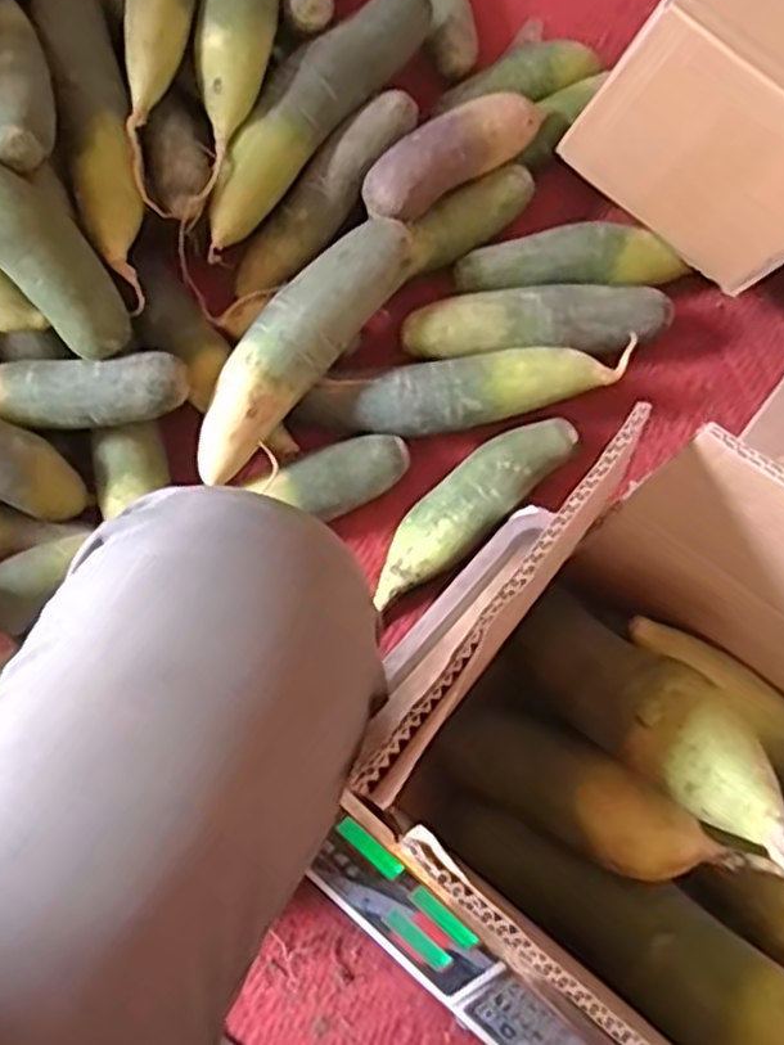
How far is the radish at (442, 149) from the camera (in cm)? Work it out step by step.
Edges: (367, 213), (538, 105)
Actual size ≈ 16.9 cm
Apparent size = √((538 - 367)² + (213 - 105)²) = 202 px
Focal length ≈ 850 px
Distance = focal length · actual size / apparent size = 850 · 16.9 / 202 = 71.1 cm
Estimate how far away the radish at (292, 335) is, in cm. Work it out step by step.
Edges: (404, 223), (197, 470)
Actual size ≈ 25.8 cm
Apparent size = √((404 - 197)² + (470 - 223)²) = 322 px
Distance = focal length · actual size / apparent size = 850 · 25.8 / 322 = 68.1 cm
